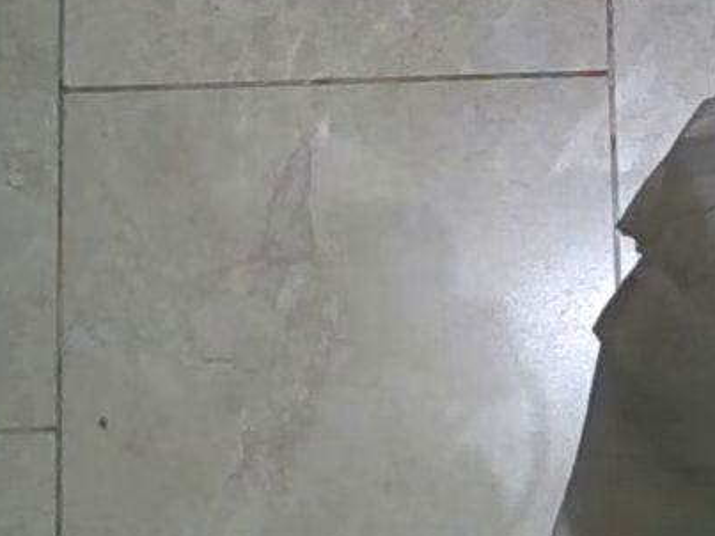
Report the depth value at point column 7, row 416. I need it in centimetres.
75.9 cm from the camera.

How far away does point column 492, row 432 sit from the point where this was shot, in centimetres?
Depth: 69.0 cm.

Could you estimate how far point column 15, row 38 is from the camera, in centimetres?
Depth: 76.6 cm.

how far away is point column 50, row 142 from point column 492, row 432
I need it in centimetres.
That's roughly 31.6 cm.

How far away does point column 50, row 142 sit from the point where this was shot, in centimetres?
Estimated at 75.8 cm.

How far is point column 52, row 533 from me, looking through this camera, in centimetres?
I'd estimate 75.0 cm.

